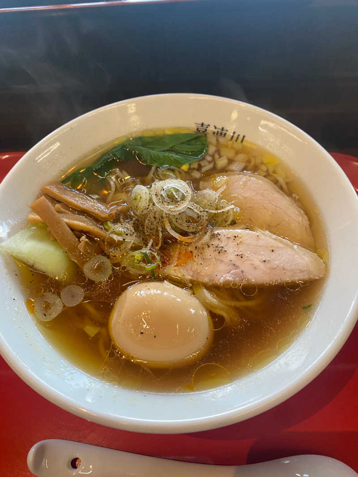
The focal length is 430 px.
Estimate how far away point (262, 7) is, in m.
0.28
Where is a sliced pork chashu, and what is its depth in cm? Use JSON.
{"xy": [249, 260], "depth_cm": 22.9}
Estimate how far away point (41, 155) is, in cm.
24.2
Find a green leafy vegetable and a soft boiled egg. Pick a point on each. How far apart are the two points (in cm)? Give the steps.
Green leafy vegetable: pixel (145, 154), depth ≈ 26.7 cm
Soft boiled egg: pixel (161, 325), depth ≈ 19.9 cm
Difference in the image plane ≈ 9.3 cm
Depth difference = 26.7 − 19.9 = 6.8 cm
Distance = √(difference in the image plane² + depth difference²) = √(9.3² + 6.8²) = 11.5 cm
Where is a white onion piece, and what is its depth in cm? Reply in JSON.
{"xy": [164, 192], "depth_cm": 23.5}
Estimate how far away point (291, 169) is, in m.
0.25
